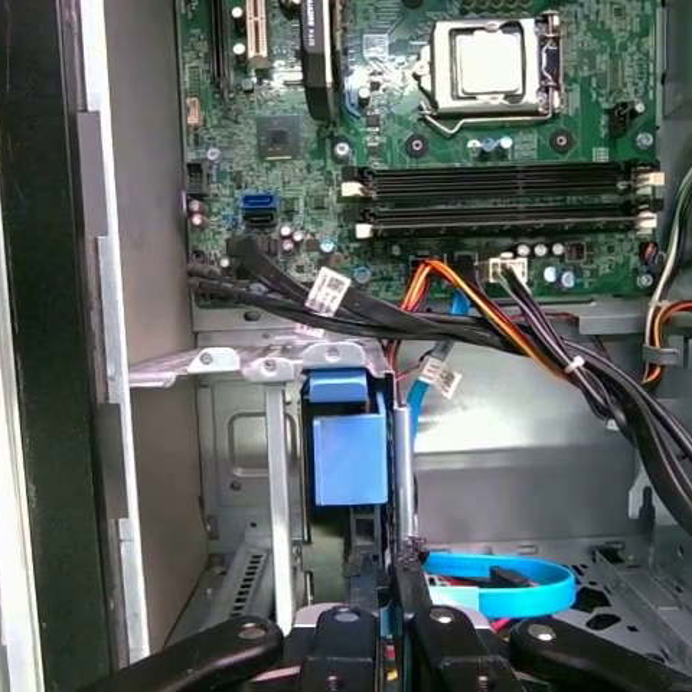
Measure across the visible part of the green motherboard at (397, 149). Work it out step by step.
Actual span ~ 24.2 cm
Edges: (186, 149), (655, 149)
Span in the image = 655 - 186 = 469 px
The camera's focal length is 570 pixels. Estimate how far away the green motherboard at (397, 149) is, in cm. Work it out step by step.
Distance = focal length * actual span / span in the image = 570 * 24.2 / 469 = 29.4 cm
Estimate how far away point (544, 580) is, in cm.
18.8
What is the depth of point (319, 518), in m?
0.171
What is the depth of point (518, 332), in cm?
24.6
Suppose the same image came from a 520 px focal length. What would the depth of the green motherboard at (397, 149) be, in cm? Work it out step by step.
Distance = focal length * actual span / span in the image = 520 * 24.2 / 469 = 26.8 cm
